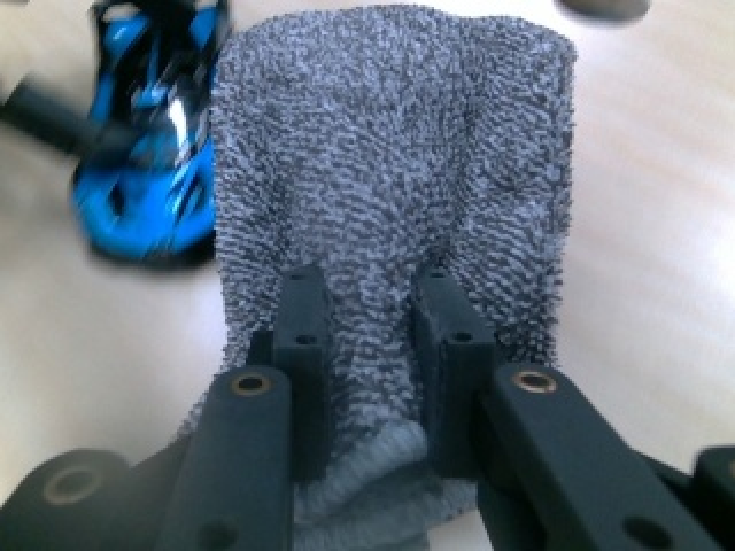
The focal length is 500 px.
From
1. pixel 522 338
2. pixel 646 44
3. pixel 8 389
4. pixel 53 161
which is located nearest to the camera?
pixel 522 338

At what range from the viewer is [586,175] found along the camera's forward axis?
8.55 inches

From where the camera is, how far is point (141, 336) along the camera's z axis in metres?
0.173

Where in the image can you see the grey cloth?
(398, 161)

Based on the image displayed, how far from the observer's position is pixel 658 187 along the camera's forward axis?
0.214 meters

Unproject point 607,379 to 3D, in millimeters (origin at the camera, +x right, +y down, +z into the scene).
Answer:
(77, 34, 169)

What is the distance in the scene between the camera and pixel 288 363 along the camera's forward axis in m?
0.064

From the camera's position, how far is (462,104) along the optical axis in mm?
100

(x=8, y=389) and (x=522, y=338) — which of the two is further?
(x=8, y=389)

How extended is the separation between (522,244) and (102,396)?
144mm

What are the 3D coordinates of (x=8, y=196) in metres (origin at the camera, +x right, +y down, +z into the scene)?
(-0.159, -0.035, 0.206)

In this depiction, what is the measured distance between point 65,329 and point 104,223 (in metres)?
0.041

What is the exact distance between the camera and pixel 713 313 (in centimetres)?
18.3

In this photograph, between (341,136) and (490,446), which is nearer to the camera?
(490,446)

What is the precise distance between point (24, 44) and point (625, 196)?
32.0 centimetres

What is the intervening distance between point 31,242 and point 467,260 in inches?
7.37

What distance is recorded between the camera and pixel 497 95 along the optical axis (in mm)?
101

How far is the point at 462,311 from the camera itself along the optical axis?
73 mm
